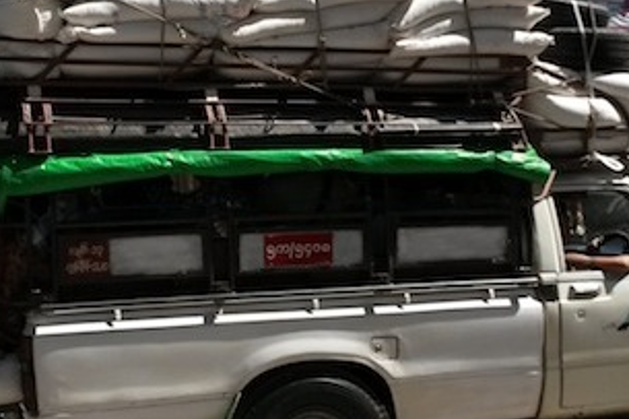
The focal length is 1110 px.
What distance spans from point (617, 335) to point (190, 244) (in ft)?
7.69

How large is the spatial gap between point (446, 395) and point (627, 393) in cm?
114

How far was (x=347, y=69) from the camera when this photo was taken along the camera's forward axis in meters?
5.45

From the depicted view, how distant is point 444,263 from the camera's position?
215 inches

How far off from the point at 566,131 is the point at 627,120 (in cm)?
42

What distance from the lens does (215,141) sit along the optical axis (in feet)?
16.3

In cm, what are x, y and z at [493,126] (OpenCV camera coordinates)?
(90, -41, 551)

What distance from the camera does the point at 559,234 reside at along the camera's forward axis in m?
5.81

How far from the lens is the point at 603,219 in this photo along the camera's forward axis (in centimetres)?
607

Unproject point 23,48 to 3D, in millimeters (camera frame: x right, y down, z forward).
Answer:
(-1258, -696, 4801)

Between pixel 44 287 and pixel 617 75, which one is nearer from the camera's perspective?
pixel 44 287

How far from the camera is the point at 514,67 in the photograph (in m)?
5.74

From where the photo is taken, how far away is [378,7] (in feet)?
17.6

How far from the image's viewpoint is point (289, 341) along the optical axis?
5.03 m

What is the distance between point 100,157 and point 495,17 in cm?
214

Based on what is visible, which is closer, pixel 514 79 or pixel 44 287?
pixel 44 287

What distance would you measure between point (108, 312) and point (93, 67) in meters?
1.11

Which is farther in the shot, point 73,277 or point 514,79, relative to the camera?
point 514,79

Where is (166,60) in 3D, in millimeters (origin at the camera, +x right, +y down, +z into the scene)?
(-681, -681, 5085)

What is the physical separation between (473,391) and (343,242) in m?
1.00

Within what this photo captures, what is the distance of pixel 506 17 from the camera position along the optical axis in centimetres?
559
